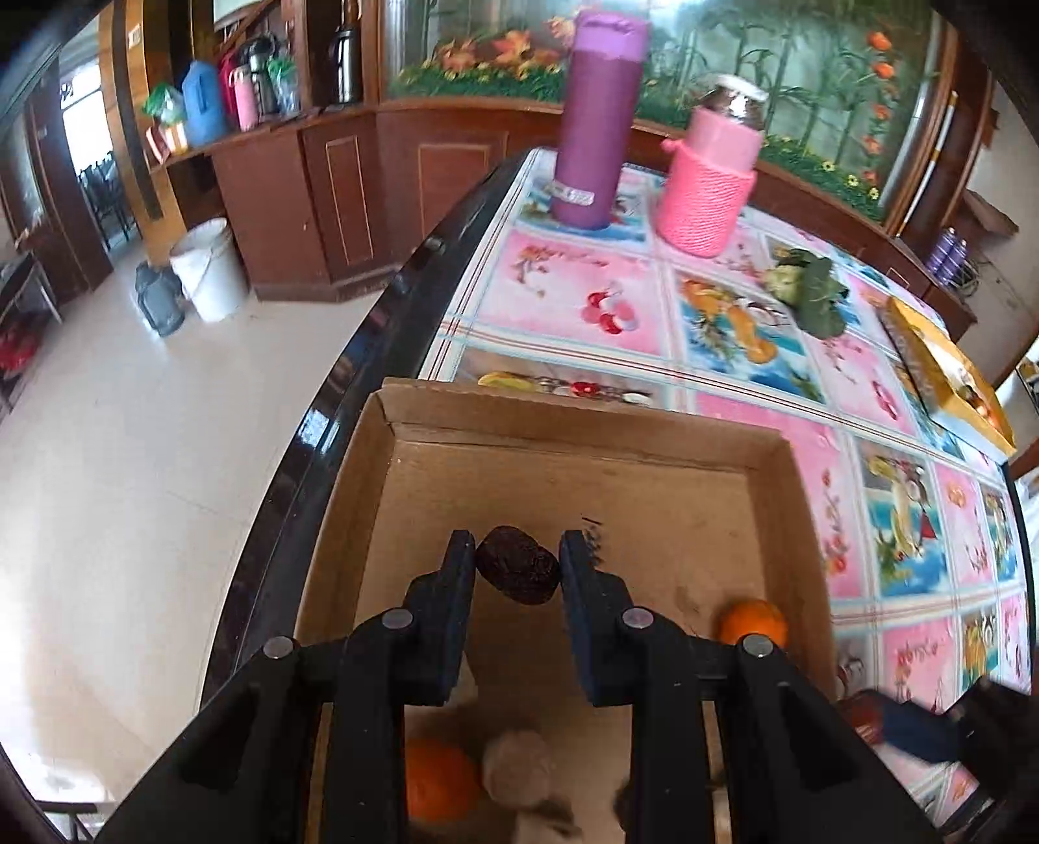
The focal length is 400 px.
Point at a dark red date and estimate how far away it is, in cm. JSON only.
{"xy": [518, 575], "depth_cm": 11.7}
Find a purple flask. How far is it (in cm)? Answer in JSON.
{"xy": [601, 124], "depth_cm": 25.2}
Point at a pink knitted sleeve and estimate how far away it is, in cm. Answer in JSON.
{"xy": [712, 189], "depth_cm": 27.0}
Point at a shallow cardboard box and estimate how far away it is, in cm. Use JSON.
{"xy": [800, 508], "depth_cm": 15.3}
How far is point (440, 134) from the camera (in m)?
0.928
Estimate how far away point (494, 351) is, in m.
0.234
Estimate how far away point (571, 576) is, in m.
0.098
